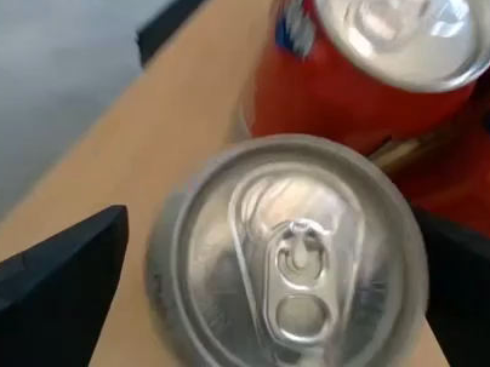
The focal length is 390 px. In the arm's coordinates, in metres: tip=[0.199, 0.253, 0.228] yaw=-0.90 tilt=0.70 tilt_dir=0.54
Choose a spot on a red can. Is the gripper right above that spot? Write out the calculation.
Red can: at (381, 46)
Where the gripper would land: (256, 221)
Error right in the picture ≈ 0.027 m
Error up in the picture ≈ 0.039 m
Picture right, in the arm's axes = (cos(yaw), sin(yaw)) = (cos(-0.90), sin(-0.90)) = (0.622, -0.783)
Picture up, in the arm's axes = (-sin(yaw), cos(yaw)) = (0.783, 0.622)
Move = error right × picture right + error up × picture up = 0.027 × (0.622, -0.783) + 0.039 × (0.783, 0.622) = (0.047, 0.003) m
Goal = tip + move = (0.199, 0.253) + (0.047, 0.003) = (0.246, 0.256) m
Length of the move = √(0.047² + 0.003²) = 0.047 m
Lined up (within 0.02 m)? 0.047 ≥ 0.02, so no
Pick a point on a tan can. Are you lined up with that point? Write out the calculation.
Tan can: at (288, 256)
Where the gripper would land: (256, 221)
Error right in the picture ≈ 0.001 m
Error up in the picture ≈ -0.012 m
Picture right, in the arm's axes = (cos(yaw), sin(yaw)) = (cos(-0.90), sin(-0.90)) = (0.622, -0.783)
Picture up, in the arm's axes = (-sin(yaw), cos(yaw)) = (0.783, 0.622)
Move = error right × picture right + error up × picture up = 0.001 × (0.622, -0.783) + (-0.012) × (0.783, 0.622) = (-0.009, -0.008) m
Goal = tip + move = (0.199, 0.253) + (-0.009, -0.008) = (0.190, 0.245) m
Length of the move = √((-0.009)² + (-0.008)²) = 0.012 m
Lined up (within 0.02 m)? 0.012 < 0.02, so yes
